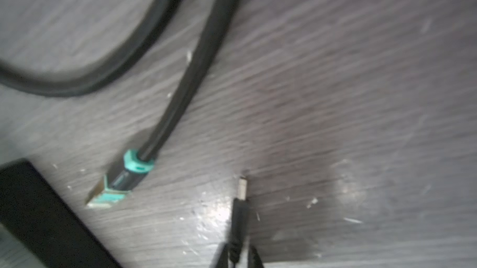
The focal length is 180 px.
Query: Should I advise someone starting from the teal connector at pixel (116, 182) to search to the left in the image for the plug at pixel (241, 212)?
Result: no
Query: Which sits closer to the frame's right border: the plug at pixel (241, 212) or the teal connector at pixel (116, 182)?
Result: the plug
